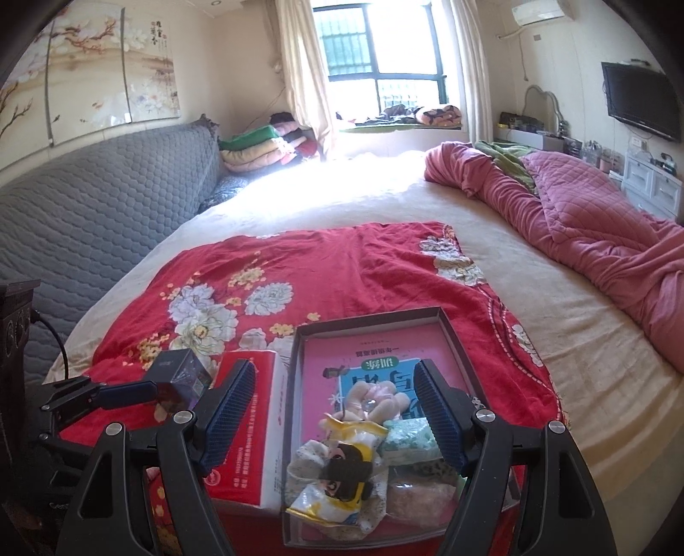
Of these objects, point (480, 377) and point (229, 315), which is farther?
point (229, 315)

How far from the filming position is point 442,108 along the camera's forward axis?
224.0 cm

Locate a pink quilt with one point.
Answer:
(590, 214)

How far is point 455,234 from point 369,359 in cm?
46.5

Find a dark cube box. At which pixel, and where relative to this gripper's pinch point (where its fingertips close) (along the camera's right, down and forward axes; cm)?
(182, 377), offset (-21.8, 8.1, 18.3)

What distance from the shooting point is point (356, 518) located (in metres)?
0.16

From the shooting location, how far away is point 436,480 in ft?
0.61

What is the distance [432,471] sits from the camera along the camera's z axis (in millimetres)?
197

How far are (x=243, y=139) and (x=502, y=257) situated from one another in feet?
6.28

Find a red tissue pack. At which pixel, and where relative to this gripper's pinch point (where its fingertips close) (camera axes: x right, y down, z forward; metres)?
[243,435], offset (-0.087, 0.094, 0.077)

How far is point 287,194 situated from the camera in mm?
1184

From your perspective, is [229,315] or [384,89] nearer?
[229,315]

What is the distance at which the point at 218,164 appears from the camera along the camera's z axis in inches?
63.34

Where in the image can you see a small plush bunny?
[372, 399]

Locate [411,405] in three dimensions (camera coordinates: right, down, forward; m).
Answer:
(0.090, 0.135, 0.290)

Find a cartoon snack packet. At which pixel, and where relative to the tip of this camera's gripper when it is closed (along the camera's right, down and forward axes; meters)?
(342,475), offset (0.003, 0.111, 0.048)

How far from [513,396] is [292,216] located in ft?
2.79

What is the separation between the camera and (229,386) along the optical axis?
9.3cm

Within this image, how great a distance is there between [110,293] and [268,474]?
0.89m

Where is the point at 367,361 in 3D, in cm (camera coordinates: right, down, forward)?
(4.2, 9.5, 35.7)

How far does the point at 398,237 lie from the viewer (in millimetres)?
640

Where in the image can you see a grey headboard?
(93,204)

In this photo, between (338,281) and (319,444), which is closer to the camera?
(319,444)
